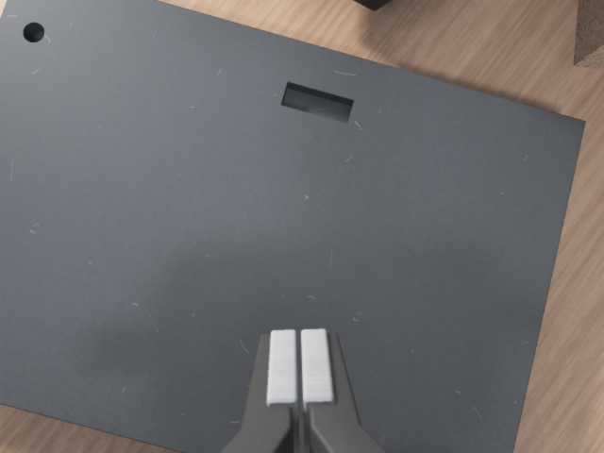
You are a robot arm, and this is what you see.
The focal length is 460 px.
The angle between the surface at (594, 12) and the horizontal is 90°.
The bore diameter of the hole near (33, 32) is 0.6 cm.
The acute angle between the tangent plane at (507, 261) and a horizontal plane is 0°.
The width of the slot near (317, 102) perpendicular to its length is 0.7 cm.
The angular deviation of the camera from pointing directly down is 5°.
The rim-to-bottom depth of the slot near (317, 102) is 0.5 cm.
